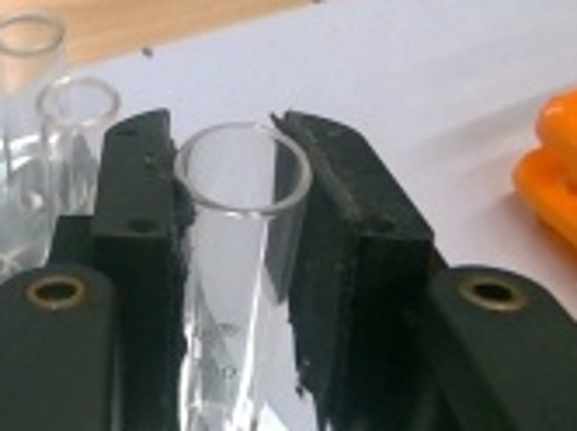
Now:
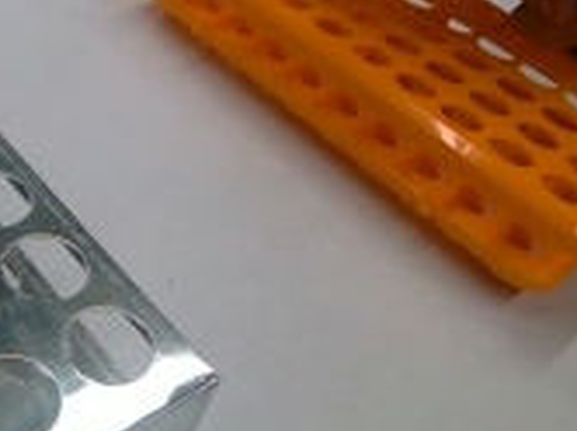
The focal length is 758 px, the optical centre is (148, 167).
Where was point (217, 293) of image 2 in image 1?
out of view
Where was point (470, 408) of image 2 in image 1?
out of view
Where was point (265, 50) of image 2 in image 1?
out of view
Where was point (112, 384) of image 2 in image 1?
out of view
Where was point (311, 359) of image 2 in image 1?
out of view
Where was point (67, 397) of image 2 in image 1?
out of view
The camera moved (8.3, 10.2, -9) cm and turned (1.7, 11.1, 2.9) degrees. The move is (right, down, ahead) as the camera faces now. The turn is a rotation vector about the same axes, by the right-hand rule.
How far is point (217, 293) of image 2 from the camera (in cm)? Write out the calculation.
In image 1: out of view, so can't triangulate
Depth by eye ≈ 26.8 cm
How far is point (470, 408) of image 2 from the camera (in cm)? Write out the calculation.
In image 1: out of view, so can't triangulate
Depth by eye ≈ 25.3 cm
